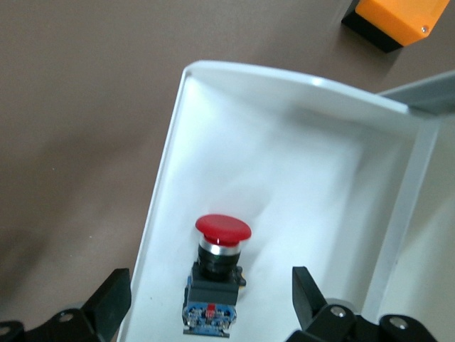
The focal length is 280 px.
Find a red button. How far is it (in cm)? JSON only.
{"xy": [225, 231], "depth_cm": 17.9}
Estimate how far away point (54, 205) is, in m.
0.339
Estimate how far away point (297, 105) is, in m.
0.194
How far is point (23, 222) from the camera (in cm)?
33.8
